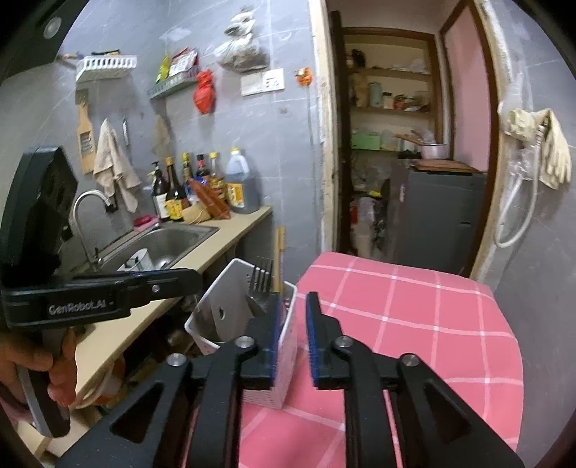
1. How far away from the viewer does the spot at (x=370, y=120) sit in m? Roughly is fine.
1.7
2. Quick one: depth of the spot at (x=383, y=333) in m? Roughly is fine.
0.3
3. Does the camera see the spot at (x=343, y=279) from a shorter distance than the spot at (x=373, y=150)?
Yes.
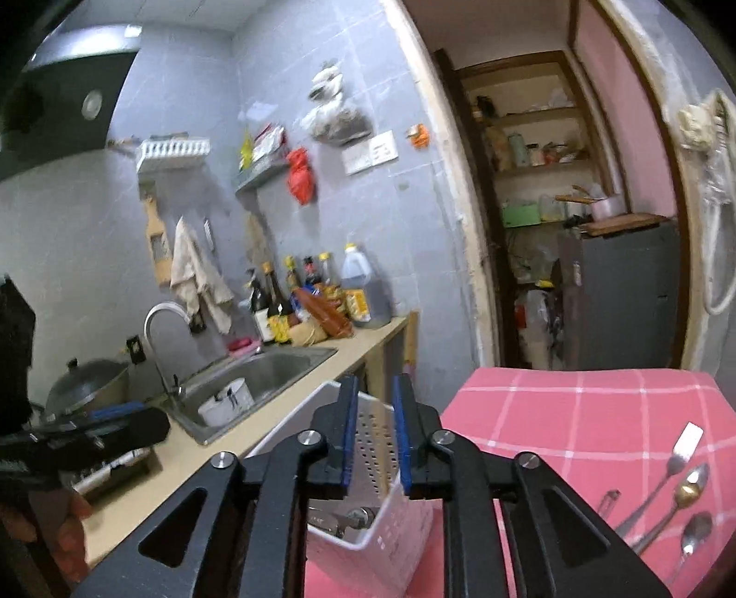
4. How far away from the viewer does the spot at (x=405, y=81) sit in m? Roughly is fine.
0.6
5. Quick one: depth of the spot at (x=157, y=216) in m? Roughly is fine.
0.7
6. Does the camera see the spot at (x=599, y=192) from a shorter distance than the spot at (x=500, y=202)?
Yes.
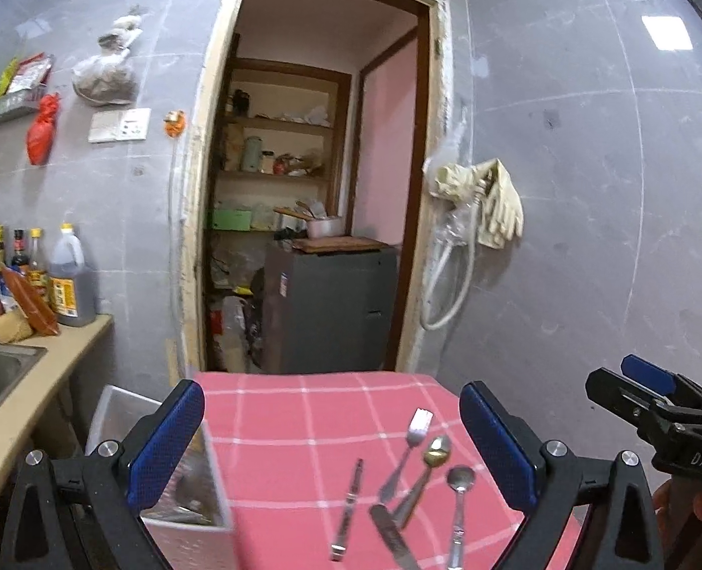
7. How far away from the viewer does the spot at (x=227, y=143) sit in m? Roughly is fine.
1.7
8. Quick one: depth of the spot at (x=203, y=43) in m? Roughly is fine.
0.6
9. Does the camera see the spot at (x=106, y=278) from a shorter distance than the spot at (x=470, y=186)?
Yes.
